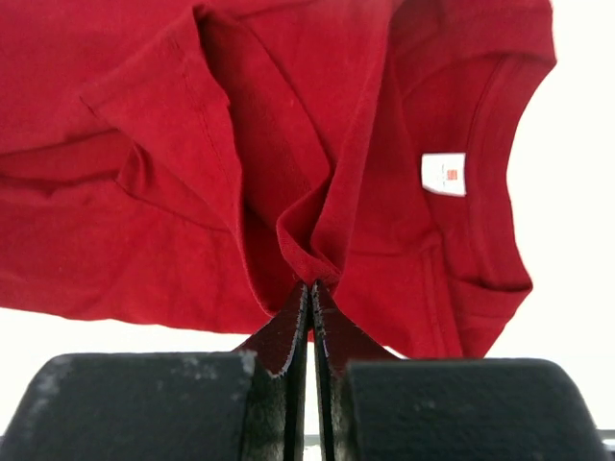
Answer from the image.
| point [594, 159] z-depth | 21.3 centimeters. |
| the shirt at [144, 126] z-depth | 21.5 centimeters. |
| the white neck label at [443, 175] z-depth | 22.7 centimeters. |
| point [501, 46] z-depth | 19.6 centimeters. |
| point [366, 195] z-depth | 23.3 centimeters. |
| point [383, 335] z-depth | 25.4 centimeters. |
